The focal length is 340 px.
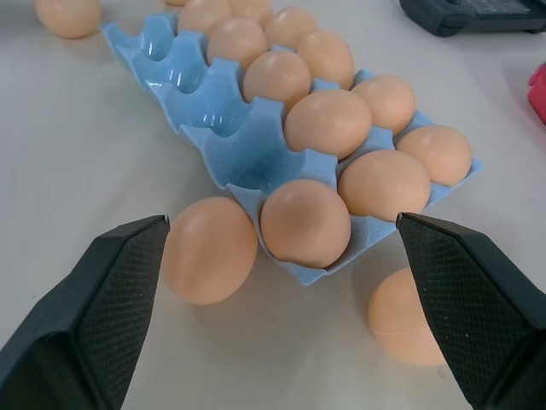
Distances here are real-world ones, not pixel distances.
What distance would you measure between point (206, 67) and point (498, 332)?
225 mm

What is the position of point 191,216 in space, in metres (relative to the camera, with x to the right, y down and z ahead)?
(-0.032, 0.005, 0.141)

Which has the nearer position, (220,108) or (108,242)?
(108,242)

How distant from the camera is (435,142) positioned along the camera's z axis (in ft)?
0.613

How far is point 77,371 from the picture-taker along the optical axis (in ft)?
0.185

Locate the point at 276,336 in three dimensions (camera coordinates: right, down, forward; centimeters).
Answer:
(0.4, 5.8, 14.7)

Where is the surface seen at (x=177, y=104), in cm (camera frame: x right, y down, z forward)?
(-5.5, -6.0, 20.3)

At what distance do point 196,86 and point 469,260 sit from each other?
20.8cm

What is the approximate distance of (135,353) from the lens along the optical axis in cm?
7.5

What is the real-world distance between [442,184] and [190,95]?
15.6 cm

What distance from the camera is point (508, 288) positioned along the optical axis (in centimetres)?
6.1

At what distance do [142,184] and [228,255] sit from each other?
90mm

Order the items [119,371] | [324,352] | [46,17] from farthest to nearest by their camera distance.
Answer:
[46,17]
[324,352]
[119,371]

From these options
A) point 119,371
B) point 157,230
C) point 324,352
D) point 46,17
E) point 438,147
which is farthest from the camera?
point 46,17

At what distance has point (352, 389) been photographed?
13.6cm

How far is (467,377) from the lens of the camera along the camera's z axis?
0.069m

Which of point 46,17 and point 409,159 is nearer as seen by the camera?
point 409,159

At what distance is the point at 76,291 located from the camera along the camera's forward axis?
6.0cm

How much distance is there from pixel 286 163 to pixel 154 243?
0.357 ft

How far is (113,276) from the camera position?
0.065m

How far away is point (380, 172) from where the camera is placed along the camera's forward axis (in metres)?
0.166

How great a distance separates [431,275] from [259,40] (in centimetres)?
20.2

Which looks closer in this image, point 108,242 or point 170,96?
point 108,242
